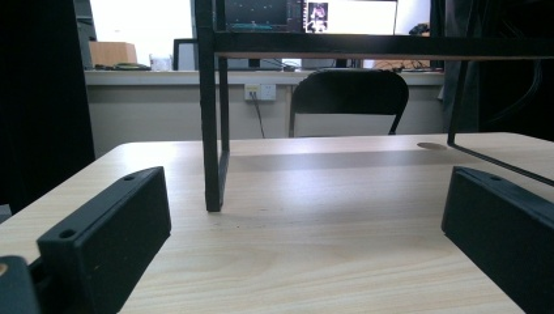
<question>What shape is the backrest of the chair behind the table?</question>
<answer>It is roughly rectangular with rounded corners.</answer>
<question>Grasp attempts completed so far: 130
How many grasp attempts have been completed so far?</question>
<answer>130 grasp attempts have been completed so far.</answer>
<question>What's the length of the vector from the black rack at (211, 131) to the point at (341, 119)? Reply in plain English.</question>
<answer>Just about 3.9 feet.</answer>
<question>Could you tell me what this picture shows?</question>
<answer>A light wood-grain tabletop with a black metal frame standing on it is seen between two dark gripper jaws, with a black chair and lit screens in the background.</answer>
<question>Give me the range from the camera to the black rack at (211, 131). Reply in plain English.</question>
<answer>The black rack at (211, 131) sits about 0.6 feet away.</answer>
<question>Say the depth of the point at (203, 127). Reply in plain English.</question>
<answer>0.6 feet or so.</answer>
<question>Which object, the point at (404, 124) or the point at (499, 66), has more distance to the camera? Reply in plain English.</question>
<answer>The point at (404, 124) is deeper.</answer>
